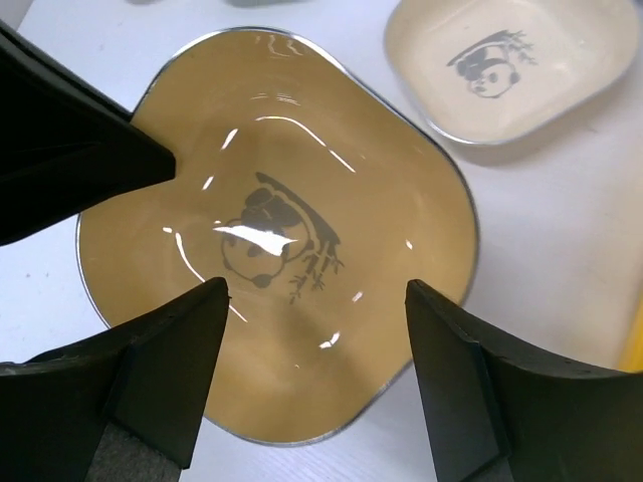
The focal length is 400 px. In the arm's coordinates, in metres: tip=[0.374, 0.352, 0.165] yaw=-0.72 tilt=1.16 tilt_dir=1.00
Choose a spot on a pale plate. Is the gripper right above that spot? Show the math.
Pale plate: at (492, 69)
Going straight down, the gripper lands at: (337, 297)
Gap right in the picture ≈ 0.088 m
Gap up in the picture ≈ 0.179 m
Picture right, in the arm's axes = (cos(yaw), sin(yaw)) = (cos(-0.72), sin(-0.72)) = (0.752, -0.659)
Picture up, in the arm's axes = (-sin(yaw), cos(yaw)) = (0.659, 0.752)
Move = gap right × picture right + gap up × picture up = 0.088 × (0.752, -0.659) + 0.179 × (0.659, 0.752) = (0.184, 0.077) m
New position = tip + move = (0.374, 0.352) + (0.184, 0.077) = (0.558, 0.429) m
Distance to move = √(0.184² + 0.077²) = 0.199 m
Lined up (within 0.02 m)? 0.199 ≥ 0.02, so no
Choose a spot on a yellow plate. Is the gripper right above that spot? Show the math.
Yellow plate: at (308, 196)
Going straight down, the gripper lands at: (337, 297)
Gap right in the picture ≈ -0.009 m
Gap up in the picture ≈ 0.043 m
Picture right, in the arm's axes = (cos(yaw), sin(yaw)) = (cos(-0.72), sin(-0.72)) = (0.752, -0.659)
Picture up, in the arm's axes = (-sin(yaw), cos(yaw)) = (0.659, 0.752)
Move = gap right × picture right + gap up × picture up = -0.009 × (0.752, -0.659) + 0.043 × (0.659, 0.752) = (0.022, 0.038) m
New position = tip + move = (0.374, 0.352) + (0.022, 0.038) = (0.396, 0.390) m
Distance to move = √(0.022² + 0.038²) = 0.044 m
Lined up (within 0.02 m)? 0.044 ≥ 0.02, so no
